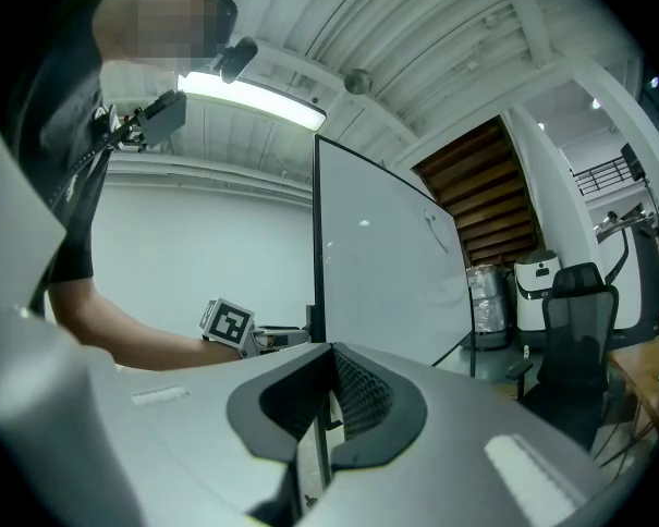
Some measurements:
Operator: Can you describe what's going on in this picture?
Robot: A fisheye view from a gripper shows a person in a dark shirt with a patterned cube at their wrist, near a large whiteboard in a white-walled room with an office chair and some machines.
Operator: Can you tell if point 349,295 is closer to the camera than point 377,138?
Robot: Yes.
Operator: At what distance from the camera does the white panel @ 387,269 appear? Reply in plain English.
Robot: It's about 0.50 m away.
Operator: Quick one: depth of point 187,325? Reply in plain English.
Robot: Looks like 1.33 m.
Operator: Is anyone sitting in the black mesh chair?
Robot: No, it's empty.
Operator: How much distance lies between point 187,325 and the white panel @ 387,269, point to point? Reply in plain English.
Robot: The distance is about 1.94 m.
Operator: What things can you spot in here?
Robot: Person, marker cube, whiteboard, ceiling light, office chair, white machines, wooden table, gripper jaws
